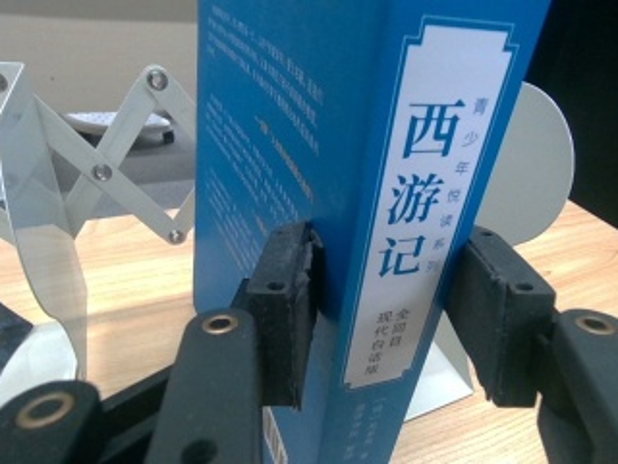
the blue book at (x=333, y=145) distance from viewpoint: 7 centimetres.
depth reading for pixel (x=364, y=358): 9 centimetres.
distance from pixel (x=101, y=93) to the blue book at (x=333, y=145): 143 centimetres.
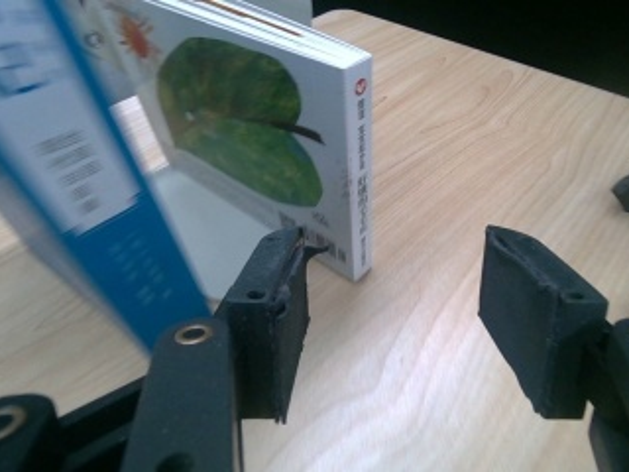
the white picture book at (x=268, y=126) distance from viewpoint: 21 centimetres.
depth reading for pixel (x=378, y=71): 41 centimetres.
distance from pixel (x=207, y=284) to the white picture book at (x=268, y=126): 10 centimetres.
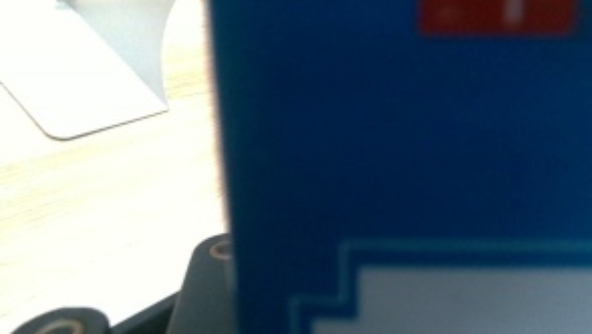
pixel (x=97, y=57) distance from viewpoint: 34 centimetres.
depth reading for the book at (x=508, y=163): 4 centimetres.
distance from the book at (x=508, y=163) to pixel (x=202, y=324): 5 centimetres.
